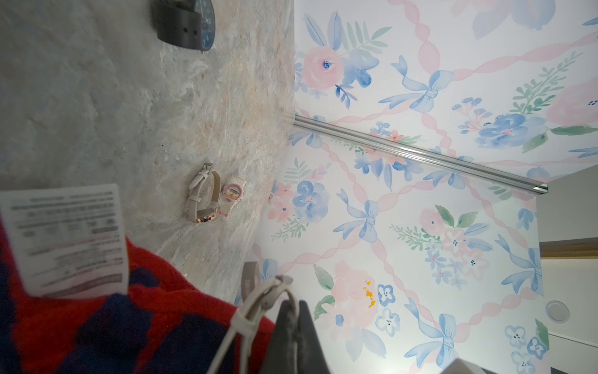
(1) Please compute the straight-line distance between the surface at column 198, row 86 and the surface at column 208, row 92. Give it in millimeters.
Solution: Looks like 19 millimeters.
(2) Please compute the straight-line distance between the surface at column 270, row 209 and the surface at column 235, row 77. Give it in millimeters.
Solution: Looks like 505 millimeters.
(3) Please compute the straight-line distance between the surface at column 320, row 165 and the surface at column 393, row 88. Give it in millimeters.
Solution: Looks like 324 millimeters.
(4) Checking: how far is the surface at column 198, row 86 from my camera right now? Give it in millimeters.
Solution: That's 216 millimeters.
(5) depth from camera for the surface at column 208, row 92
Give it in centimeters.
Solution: The surface at column 208, row 92 sits about 23.5 centimeters away.
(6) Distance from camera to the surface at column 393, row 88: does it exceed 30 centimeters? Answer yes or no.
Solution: yes
